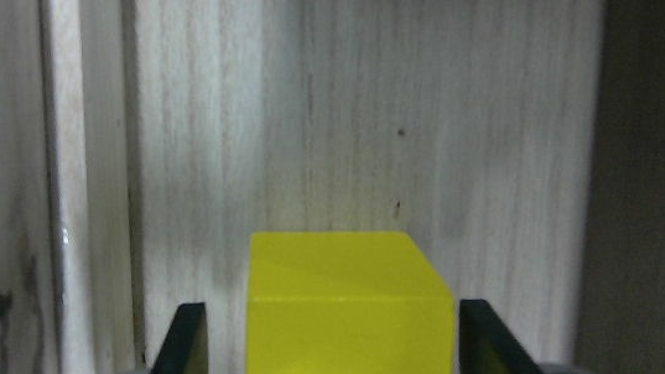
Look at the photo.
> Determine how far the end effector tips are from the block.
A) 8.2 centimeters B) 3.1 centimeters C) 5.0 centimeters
B
